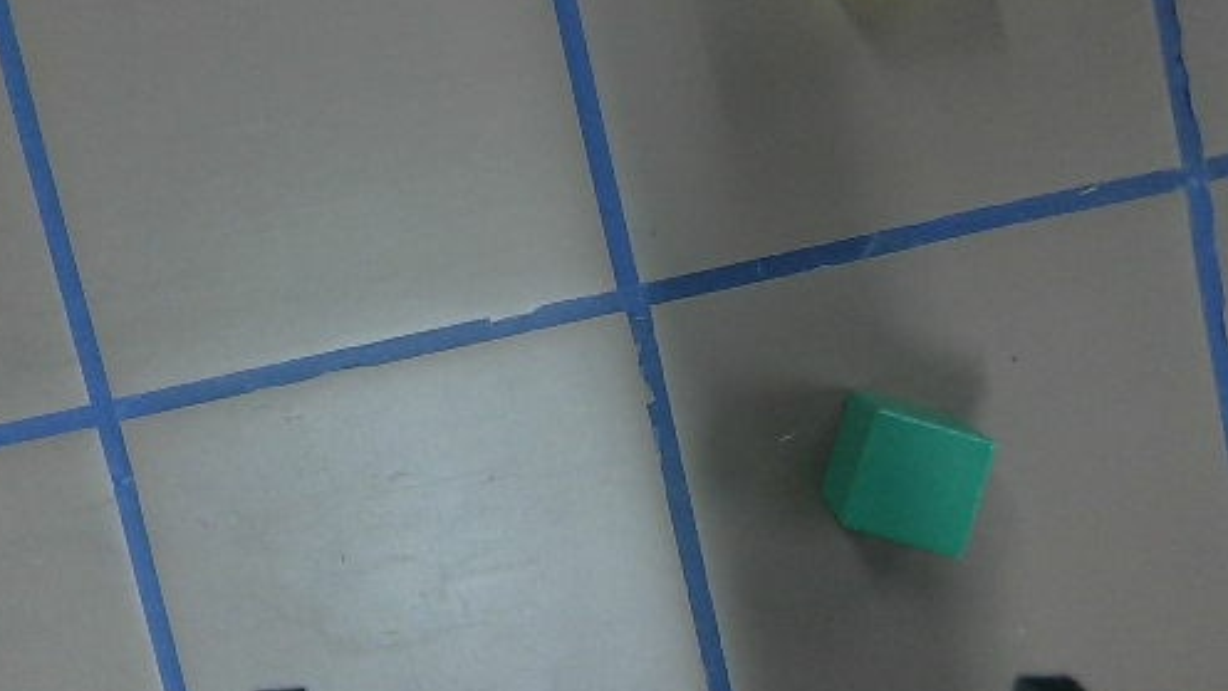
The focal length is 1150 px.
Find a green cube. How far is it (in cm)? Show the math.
Position in the image: (907, 471)
Edge pixels: (832, 452), (981, 496)
Size in pixels = sqrt((981 - 832)^2 + (496 - 452)^2) = 155 px
Real size ≈ 6.1 cm
Distance from the camera = focal length * real size / size in pixels = 1150 * 6.1 / 155 = 45.3 cm
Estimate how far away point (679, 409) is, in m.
0.498
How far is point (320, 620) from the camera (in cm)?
51.2
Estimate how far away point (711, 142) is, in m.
0.487
